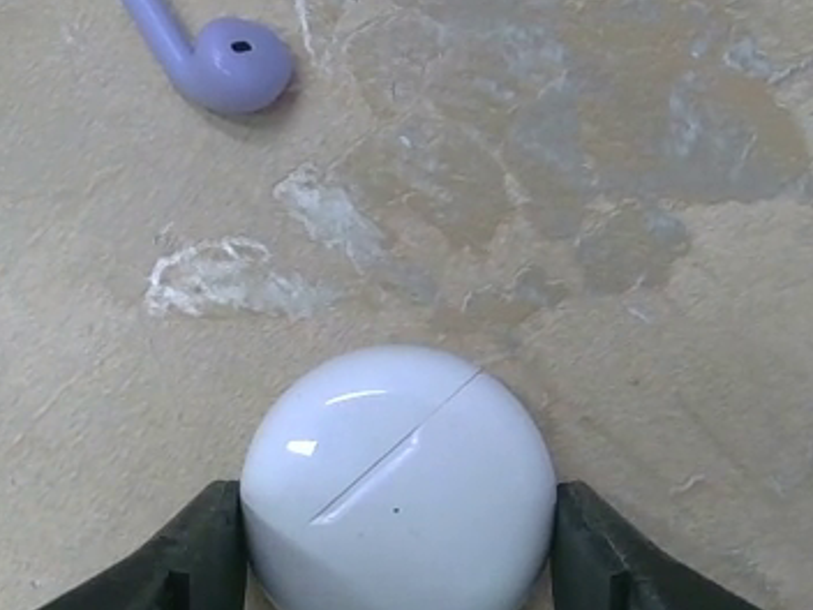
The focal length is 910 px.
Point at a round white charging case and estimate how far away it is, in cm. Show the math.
Location: (400, 479)
Opposite edges: (243, 506), (553, 506)
Size in the image = 553 - 243 = 310 px
True size ≈ 4.7 cm
Depth = focal length · true size / size in the image = 910 · 4.7 / 310 = 13.8 cm
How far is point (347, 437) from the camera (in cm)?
13.3
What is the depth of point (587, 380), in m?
0.156
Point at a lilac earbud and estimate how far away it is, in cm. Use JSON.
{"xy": [236, 70], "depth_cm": 14.6}
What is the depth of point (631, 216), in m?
0.157
